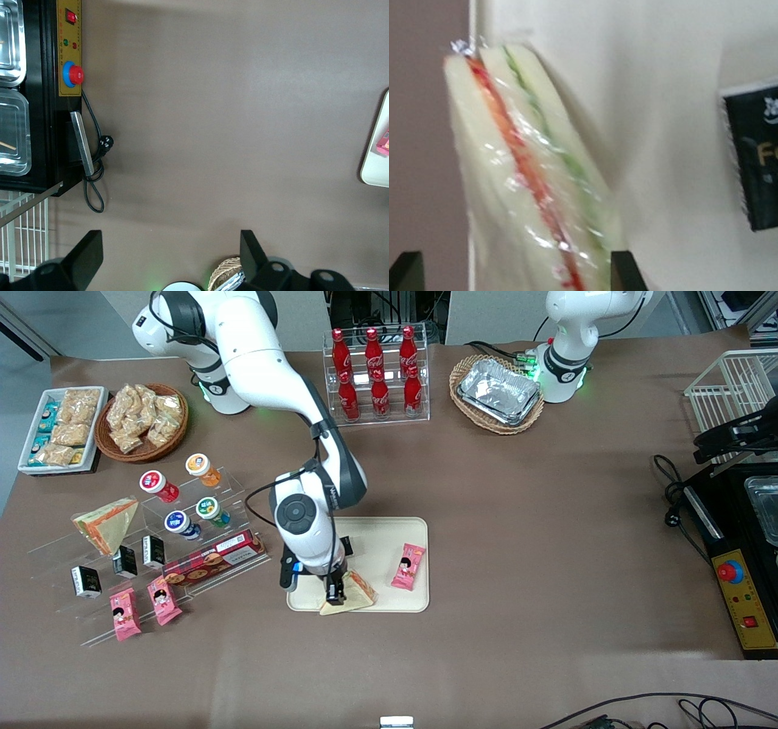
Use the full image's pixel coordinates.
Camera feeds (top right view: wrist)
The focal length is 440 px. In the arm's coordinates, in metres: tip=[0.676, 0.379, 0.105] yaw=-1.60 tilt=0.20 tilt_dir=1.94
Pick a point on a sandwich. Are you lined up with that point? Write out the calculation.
Sandwich: at (527, 205)
Where the gripper would land: (539, 222)
Offset right in the image ≈ -0.006 m
Offset up in the image ≈ 0.007 m
Image right, in the arm's axes = (cos(yaw), sin(yaw)) = (cos(-1.60), sin(-1.60)) = (-0.029, -1.000)
Image up, in the arm's axes = (-sin(yaw), cos(yaw)) = (1.000, -0.029)
Move = offset right × image right + offset up × image up = -0.006 × (-0.029, -1.000) + 0.007 × (1.000, -0.029) = (0.007, 0.006) m
Target = tip + move = (0.676, 0.379) + (0.007, 0.006) = (0.683, 0.385) m
Length of the move = √(0.007² + 0.006²) = 0.009 m
Lined up (within 0.02 m)? 0.009 < 0.02, so yes
